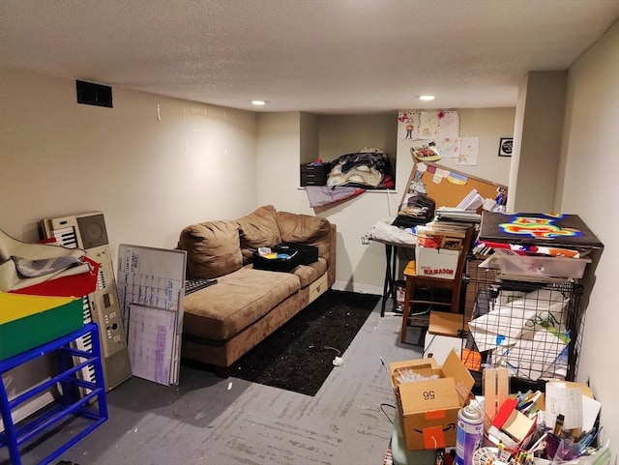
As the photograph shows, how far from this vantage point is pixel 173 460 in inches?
84.3

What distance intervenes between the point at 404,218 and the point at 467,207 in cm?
66

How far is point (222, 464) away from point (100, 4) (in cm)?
208

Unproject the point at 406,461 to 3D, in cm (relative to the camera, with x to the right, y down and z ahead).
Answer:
(38, 89, 162)

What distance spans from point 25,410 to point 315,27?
8.66 feet

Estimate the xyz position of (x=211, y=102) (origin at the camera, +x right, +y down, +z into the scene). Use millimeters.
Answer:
(-913, -1206, 3877)

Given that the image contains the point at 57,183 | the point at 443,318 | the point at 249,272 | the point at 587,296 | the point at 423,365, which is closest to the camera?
the point at 587,296

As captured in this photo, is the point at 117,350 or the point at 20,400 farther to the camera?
the point at 117,350

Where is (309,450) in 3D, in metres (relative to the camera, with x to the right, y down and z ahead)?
(0.00, 1.17, 2.22)

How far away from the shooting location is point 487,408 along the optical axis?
4.87 ft

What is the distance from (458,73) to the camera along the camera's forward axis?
2.41 metres

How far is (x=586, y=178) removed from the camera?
1.67 m

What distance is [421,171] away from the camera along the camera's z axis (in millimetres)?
4418

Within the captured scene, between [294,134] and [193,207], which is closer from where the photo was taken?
[193,207]

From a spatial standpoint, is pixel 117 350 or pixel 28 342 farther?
pixel 117 350

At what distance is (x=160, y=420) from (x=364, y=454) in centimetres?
120

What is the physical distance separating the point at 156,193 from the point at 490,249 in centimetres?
261

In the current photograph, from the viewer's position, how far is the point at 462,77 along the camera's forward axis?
2.53 metres

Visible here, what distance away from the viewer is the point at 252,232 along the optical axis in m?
4.25

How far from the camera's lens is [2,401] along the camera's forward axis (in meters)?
1.87

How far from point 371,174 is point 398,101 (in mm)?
1103

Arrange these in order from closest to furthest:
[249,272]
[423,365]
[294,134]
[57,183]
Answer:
[423,365]
[57,183]
[249,272]
[294,134]

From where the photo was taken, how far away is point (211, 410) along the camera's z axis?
2.56m
